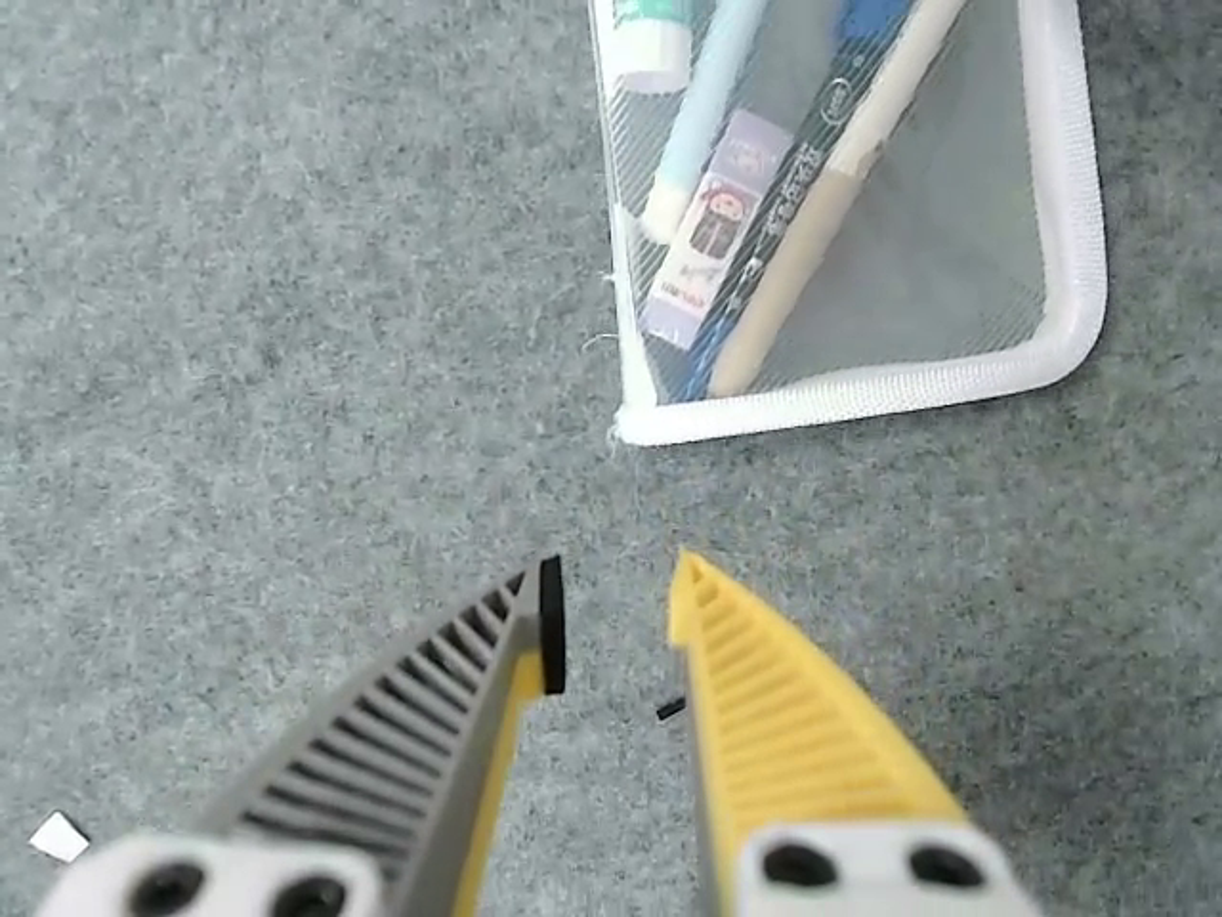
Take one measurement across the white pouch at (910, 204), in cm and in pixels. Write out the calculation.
Physical size ≈ 12.7 cm
Opposite edges: (612, 223), (1098, 193)
Size in the image = √((1098 − 612)² + (223 − 193)²) = 487 px
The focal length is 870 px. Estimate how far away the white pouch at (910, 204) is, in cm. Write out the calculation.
Depth = focal length × physical size ÷ size in the image = 870 × 12.7 ÷ 487 = 22.7 cm
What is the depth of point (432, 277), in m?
0.245
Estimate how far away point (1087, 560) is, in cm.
23.7
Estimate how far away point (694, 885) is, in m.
0.255
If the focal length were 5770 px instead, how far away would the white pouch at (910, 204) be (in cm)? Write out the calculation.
Depth = focal length × physical size ÷ size in the image = 5770 × 12.7 ÷ 487 = 150.5 cm
